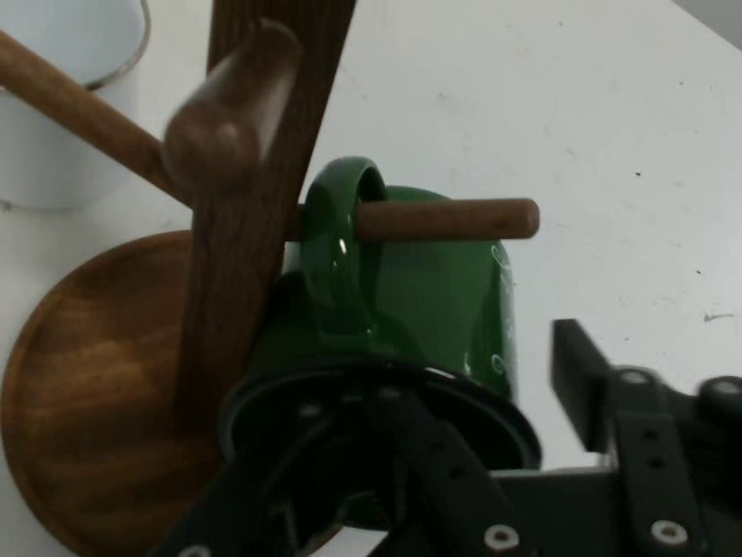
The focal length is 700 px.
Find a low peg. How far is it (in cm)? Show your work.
Location: (446, 218)
Endpoints: (356, 222), (539, 218)
Size in pixels = √((539 − 356)² + (222 − 218)²) = 183 px
Real size ≈ 4.2 cm
Distance from the camera = focal length × real size / size in pixels = 700 × 4.2 / 183 = 16.1 cm
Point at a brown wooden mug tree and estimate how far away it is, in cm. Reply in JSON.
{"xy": [249, 232], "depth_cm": 15.8}
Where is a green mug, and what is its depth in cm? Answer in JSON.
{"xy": [430, 290], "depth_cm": 18.3}
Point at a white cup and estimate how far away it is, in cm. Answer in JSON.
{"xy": [58, 158], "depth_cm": 26.8}
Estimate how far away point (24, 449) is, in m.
0.239
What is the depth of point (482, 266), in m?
0.197
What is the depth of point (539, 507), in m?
0.108
